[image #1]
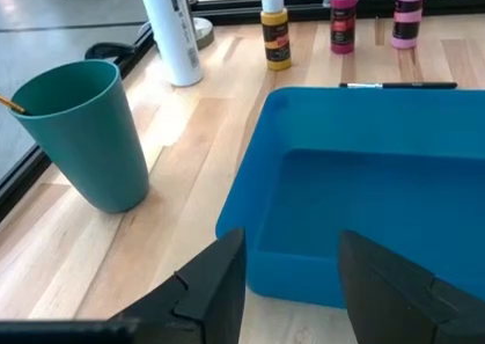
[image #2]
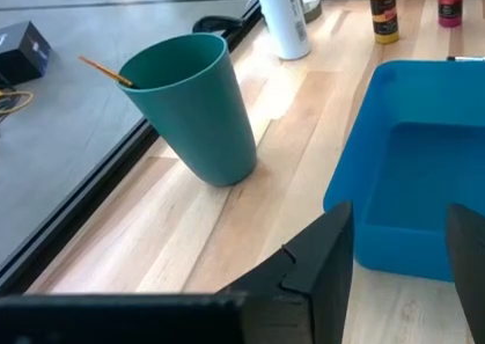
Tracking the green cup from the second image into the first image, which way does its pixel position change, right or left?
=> left
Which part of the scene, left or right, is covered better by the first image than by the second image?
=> right
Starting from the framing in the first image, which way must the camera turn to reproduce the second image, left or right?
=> left
